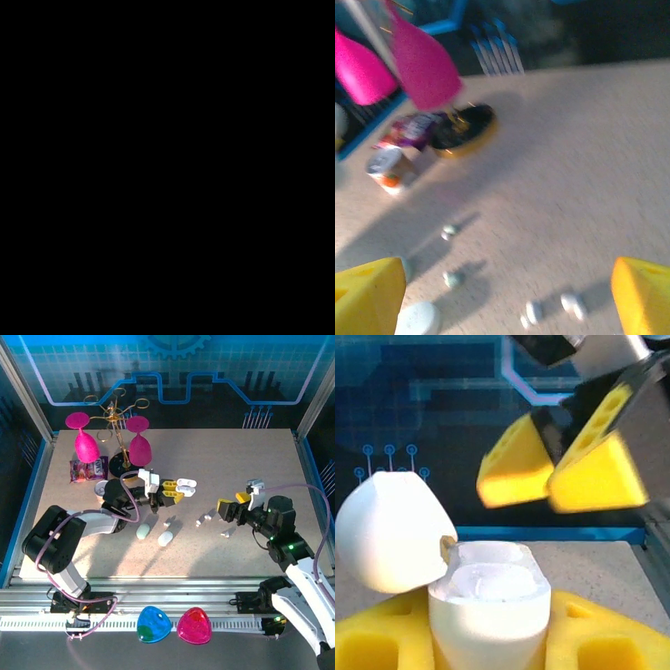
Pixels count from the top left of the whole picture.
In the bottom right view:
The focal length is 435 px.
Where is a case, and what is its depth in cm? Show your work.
Position in the image: (490, 620)
Opposite edges: (432, 633), (545, 633)
Size in the image = 545 - 432 = 113 px
Physical size: about 1.8 cm
Distance from the camera = focal length * physical size / size in the image = 435 * 1.8 / 113 = 6.9 cm
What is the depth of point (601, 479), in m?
0.184
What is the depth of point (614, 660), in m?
0.070
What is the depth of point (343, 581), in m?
0.571
